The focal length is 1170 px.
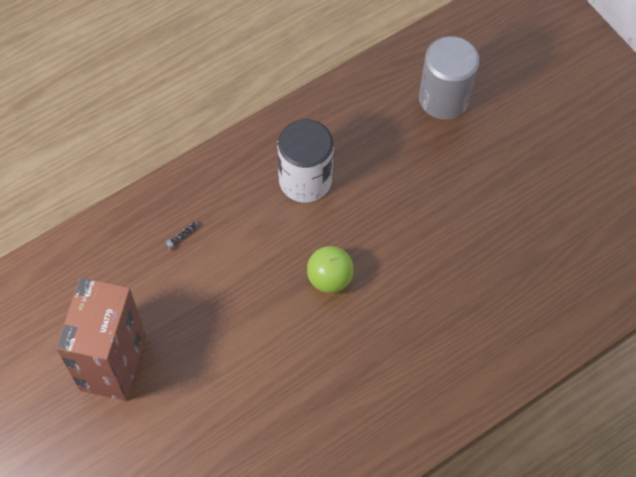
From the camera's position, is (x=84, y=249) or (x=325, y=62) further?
(x=325, y=62)

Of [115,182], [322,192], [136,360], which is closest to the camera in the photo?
[136,360]

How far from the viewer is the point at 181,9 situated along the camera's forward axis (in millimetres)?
2519

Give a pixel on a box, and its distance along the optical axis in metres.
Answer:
(101, 339), 1.371 metres

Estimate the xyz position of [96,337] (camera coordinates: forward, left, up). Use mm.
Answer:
(1372, 260, -116)

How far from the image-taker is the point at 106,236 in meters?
1.609

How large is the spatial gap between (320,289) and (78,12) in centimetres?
122.4

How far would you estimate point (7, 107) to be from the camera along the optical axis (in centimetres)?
240.9

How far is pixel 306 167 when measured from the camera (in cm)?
153.8

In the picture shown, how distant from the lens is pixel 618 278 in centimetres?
159.2

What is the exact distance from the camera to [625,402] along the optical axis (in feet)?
7.081

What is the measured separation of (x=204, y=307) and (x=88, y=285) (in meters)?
0.209

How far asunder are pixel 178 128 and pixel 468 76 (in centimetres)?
93.4

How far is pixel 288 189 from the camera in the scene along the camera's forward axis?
1.611 m

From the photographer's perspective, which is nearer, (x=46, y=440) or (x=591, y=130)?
(x=46, y=440)

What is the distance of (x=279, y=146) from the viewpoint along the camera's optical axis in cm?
154.9

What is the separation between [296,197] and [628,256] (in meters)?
0.464

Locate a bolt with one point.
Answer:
[180, 236]

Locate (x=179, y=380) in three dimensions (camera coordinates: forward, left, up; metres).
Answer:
(1.523, 0.181, -0.185)
